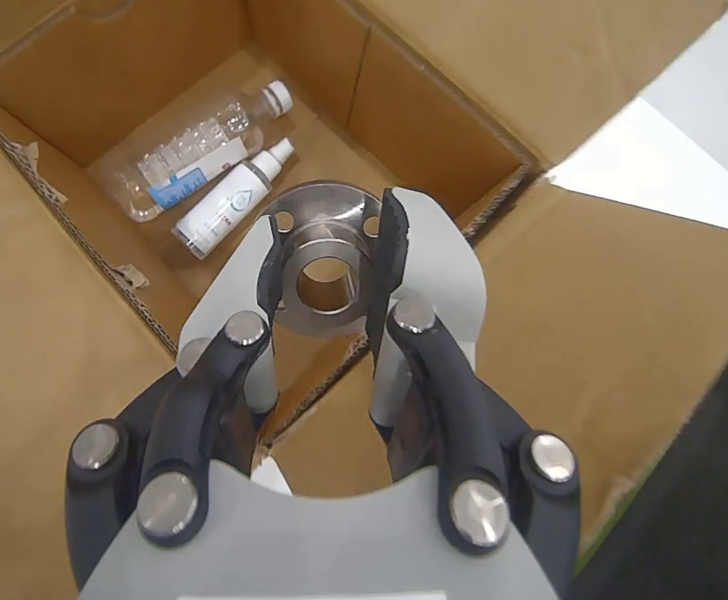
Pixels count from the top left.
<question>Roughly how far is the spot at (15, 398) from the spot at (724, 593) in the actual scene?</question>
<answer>0.900 m</answer>
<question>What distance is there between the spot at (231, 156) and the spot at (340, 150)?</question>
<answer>0.114 m</answer>
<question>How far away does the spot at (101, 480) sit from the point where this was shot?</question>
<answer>0.065 m</answer>
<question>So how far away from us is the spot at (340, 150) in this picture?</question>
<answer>0.398 m</answer>
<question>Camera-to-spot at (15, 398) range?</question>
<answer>0.176 m</answer>
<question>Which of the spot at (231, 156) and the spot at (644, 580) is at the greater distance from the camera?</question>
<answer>the spot at (644, 580)</answer>
